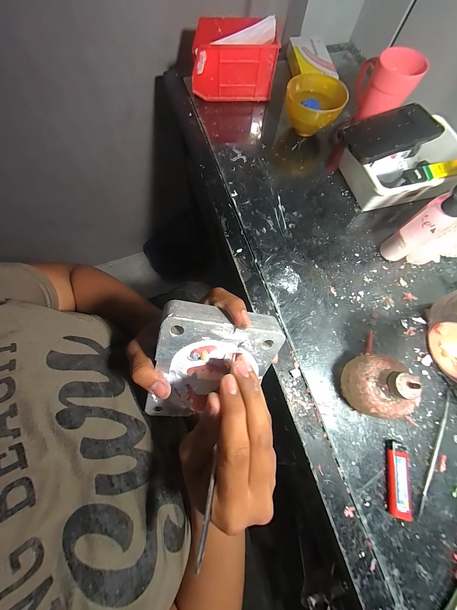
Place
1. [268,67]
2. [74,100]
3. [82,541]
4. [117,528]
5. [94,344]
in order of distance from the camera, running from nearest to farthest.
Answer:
[82,541]
[117,528]
[94,344]
[268,67]
[74,100]

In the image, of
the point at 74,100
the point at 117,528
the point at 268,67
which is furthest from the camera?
the point at 74,100

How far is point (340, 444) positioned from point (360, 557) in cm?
11.0

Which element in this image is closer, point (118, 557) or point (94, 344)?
point (118, 557)

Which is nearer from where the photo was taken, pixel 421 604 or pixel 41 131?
pixel 421 604

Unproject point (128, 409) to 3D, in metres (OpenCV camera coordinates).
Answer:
(-0.107, 0.112, 0.235)

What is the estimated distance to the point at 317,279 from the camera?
360 millimetres

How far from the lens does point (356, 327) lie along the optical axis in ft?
1.111

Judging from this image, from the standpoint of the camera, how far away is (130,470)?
0.681 feet

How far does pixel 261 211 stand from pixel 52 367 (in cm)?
37.0

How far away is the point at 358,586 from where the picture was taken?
249 millimetres

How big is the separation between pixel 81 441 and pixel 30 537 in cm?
5.8

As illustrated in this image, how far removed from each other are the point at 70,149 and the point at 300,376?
81.4cm

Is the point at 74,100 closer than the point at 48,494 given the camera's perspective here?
No

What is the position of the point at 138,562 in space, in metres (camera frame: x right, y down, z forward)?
(-0.072, 0.205, 0.177)

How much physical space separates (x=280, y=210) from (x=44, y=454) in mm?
432

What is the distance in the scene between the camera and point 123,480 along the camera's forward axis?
7.81 inches

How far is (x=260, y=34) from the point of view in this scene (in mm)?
383

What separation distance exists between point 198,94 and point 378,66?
332 millimetres

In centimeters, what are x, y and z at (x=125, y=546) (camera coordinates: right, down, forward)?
(-8.1, 19.0, 17.5)

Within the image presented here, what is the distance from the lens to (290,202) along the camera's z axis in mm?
402

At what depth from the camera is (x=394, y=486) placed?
271 millimetres

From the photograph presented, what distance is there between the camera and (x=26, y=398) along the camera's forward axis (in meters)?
0.175
